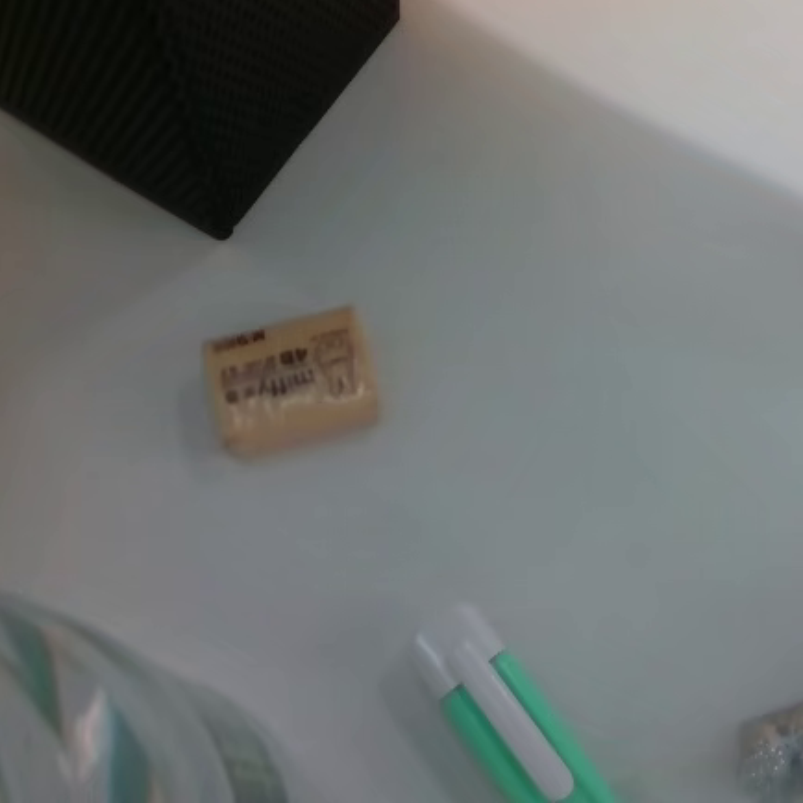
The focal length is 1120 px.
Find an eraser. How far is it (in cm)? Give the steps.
Location: (291, 385)
Edges: (213, 403), (371, 362)
Apparent size = sqrt((371 - 213)**2 + (403 - 362)**2) = 163 px
Actual size ~ 3.2 cm
Depth = focal length * actual size / apparent size = 1120 * 3.2 / 163 = 22.0 cm
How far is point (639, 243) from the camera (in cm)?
24.7
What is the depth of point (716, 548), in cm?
22.2
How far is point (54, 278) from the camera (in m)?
0.244
